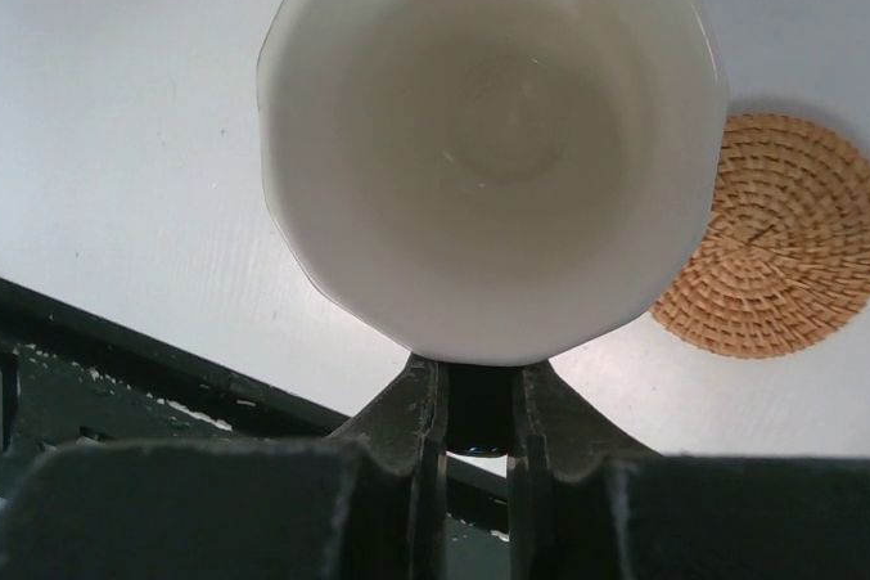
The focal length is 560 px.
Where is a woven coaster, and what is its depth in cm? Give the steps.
Pixel: (779, 278)
Edge pixels: (741, 357), (832, 132)
Span in the image = sqrt((832 - 741)^2 + (357 - 132)^2) = 243 px
Physical span: about 9.5 cm
Distance = focal length * physical span / span in the image = 560 * 9.5 / 243 = 21.9 cm
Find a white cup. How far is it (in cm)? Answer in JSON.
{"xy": [495, 94], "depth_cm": 11.3}
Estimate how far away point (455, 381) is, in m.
0.103
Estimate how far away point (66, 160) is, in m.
0.281
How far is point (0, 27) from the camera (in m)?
0.268
